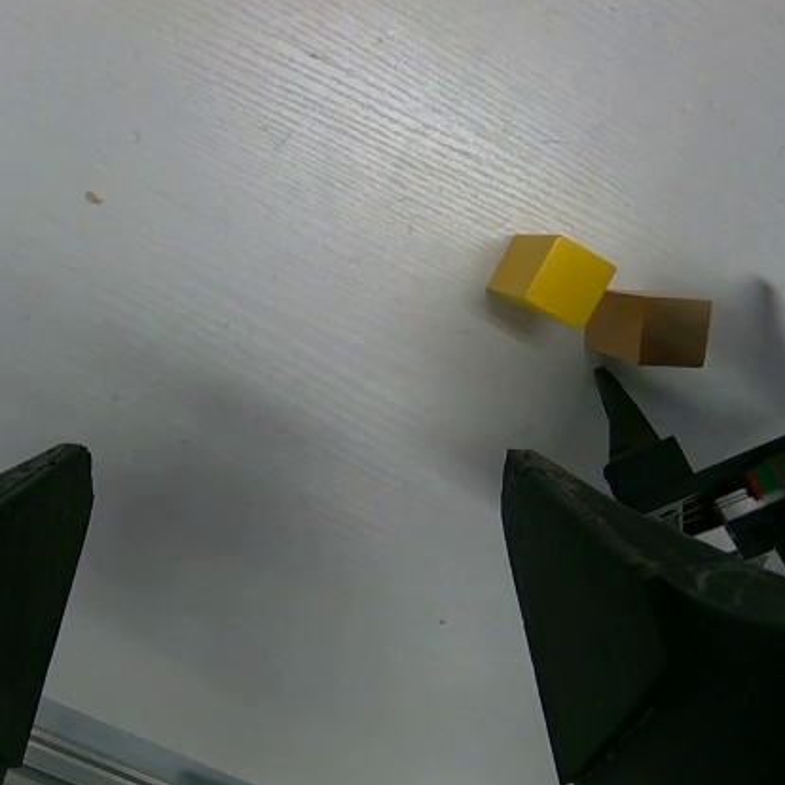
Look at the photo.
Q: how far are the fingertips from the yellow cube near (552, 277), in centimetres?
14 centimetres
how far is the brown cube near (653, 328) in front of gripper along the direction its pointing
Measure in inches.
4 inches
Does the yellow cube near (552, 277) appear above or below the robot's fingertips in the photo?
above
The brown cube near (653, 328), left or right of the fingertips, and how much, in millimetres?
right by 120 millimetres
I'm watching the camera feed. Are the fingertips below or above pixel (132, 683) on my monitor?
above
